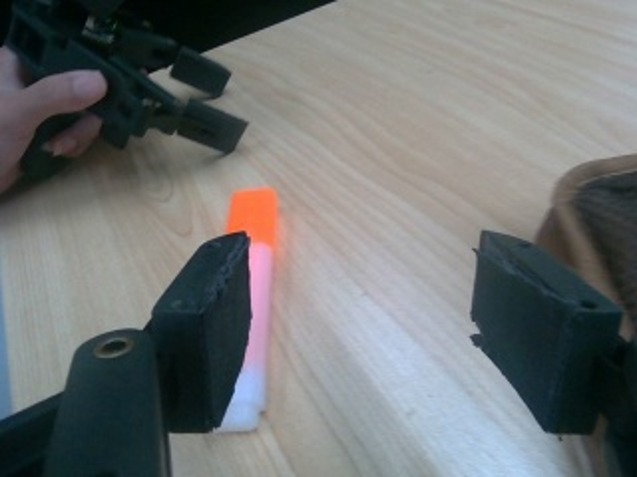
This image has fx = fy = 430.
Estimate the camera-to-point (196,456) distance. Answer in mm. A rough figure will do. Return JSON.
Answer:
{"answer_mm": 159}
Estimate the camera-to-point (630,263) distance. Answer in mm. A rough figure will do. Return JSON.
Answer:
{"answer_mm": 134}
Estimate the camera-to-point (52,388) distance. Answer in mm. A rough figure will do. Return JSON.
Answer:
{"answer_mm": 188}
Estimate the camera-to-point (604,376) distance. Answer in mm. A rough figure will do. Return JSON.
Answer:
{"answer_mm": 68}
